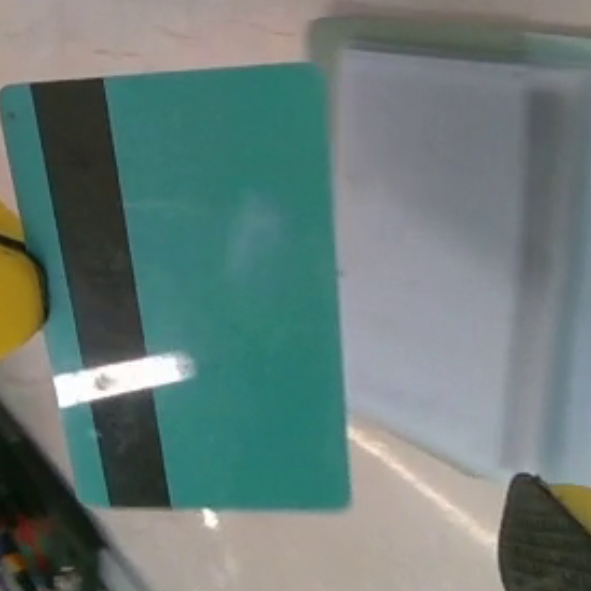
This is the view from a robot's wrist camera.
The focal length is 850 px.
Measured from the camera, the teal card at (171, 188) is one hundred forty millimetres away.
The teal card at (171, 188) has a width of fifty millimetres.
